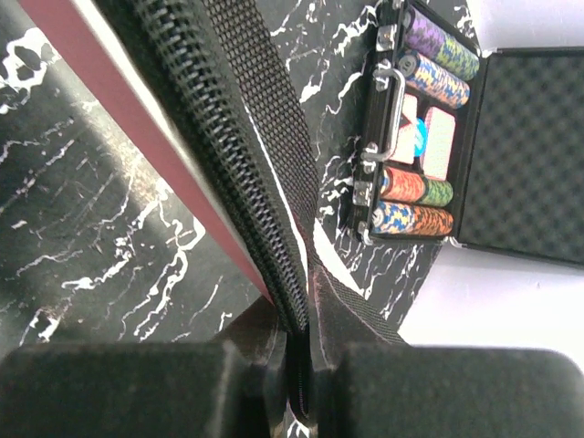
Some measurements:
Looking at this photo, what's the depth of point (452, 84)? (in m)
0.522 m.
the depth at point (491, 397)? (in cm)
3.0 cm.
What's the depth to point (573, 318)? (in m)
0.514 m.
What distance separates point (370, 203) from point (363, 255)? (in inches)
3.8 in.
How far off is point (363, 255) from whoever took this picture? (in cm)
52.9 cm.
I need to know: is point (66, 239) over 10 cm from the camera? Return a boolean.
True
